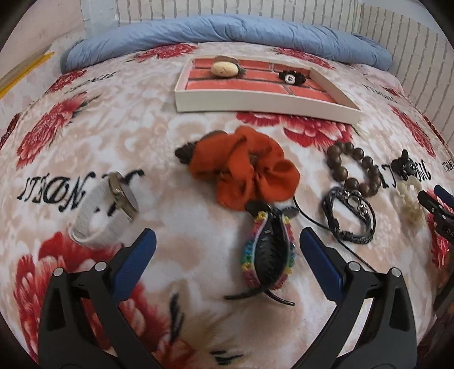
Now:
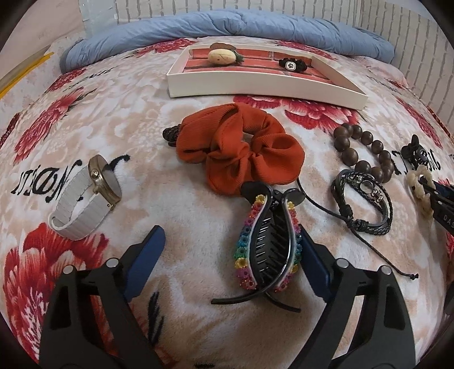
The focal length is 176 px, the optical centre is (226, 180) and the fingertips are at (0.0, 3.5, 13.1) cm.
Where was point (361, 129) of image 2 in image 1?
[353, 146]
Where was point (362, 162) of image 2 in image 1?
[351, 179]
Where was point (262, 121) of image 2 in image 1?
[265, 146]
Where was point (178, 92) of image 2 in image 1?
[184, 107]
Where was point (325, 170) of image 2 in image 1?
[317, 187]
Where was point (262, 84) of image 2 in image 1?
[262, 102]
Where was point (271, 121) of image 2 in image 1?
[273, 146]
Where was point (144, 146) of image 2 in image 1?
[156, 162]
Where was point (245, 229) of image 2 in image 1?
[250, 240]
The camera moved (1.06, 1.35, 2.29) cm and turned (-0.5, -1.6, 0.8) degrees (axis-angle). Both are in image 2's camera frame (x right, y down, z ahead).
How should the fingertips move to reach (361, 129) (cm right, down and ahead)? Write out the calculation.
In image 1: (353, 146)
Lens distortion: too large to triangulate
Depth by eye ≈ 17.5 cm
Right of the camera ≈ 17.8 cm
Down from the camera ≈ -6.8 cm
From the fingertips = (right, down, depth) - fingertips = (17.8, -6.8, 17.5) - (0.0, 3.5, 13.1) = (17.8, -10.3, 4.4) cm
Between the fingers? no
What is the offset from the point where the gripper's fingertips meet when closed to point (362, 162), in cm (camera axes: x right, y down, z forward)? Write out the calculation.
In image 1: (351, 179)
Lens distortion: too large to triangulate
Depth by eye ≈ 13.7 cm
Right of the camera ≈ 13.6 cm
Down from the camera ≈ -1.8 cm
From the fingertips = (right, down, depth) - fingertips = (13.6, -1.8, 13.7) - (0.0, 3.5, 13.1) = (13.6, -5.3, 0.6) cm
Between the fingers? no
